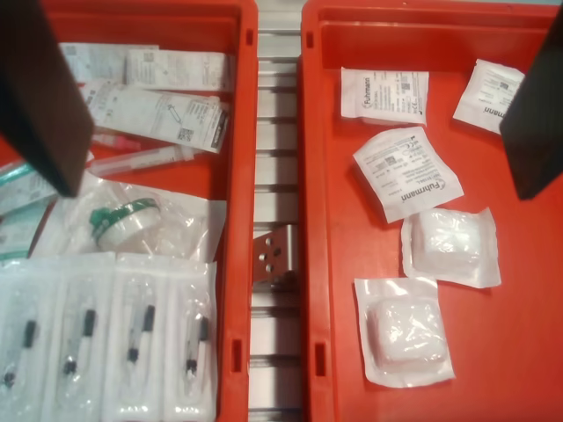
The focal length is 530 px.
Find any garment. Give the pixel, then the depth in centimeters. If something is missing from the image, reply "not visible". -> not visible
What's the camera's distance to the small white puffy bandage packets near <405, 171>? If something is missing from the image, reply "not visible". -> Roughly 48.0 cm.
